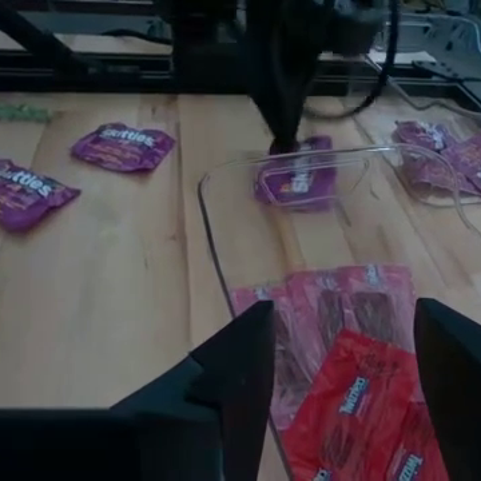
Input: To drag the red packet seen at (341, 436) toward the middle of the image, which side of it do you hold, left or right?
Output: left
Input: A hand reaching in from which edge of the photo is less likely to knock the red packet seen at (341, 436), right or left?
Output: left
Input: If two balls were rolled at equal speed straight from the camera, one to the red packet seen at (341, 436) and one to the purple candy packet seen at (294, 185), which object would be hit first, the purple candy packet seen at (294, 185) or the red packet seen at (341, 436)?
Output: the red packet
